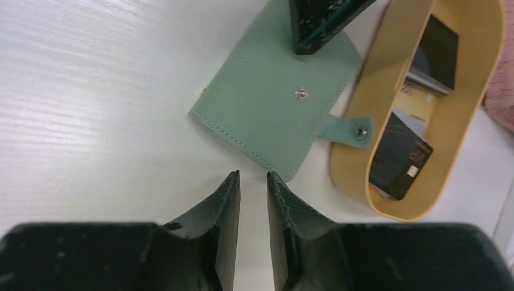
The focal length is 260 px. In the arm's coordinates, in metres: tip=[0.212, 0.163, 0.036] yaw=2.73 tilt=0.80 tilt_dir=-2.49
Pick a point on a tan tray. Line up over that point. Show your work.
Tan tray: pixel (473, 17)
Spot straight below the gripper: (232, 162)
Offset right in the image ≈ 0.207 m
Offset up in the image ≈ 0.108 m
Image right, in the arm's axes = (cos(yaw), sin(yaw)) = (cos(2.73), sin(2.73)) = (-0.916, 0.400)
Image up, in the arm's axes = (-sin(yaw), cos(yaw)) = (-0.400, -0.916)
Move = offset right × image right + offset up × image up = 0.207 × (-0.916, 0.400) + 0.108 × (-0.400, -0.916) = (-0.233, -0.016) m
Goal = tip + move = (0.212, 0.163) + (-0.233, -0.016) = (-0.021, 0.147) m
Length of the move = √((-0.233)² + (-0.016)²) = 0.234 m
Lined up already (within 0.02 m)? 0.234 ≥ 0.02, so no
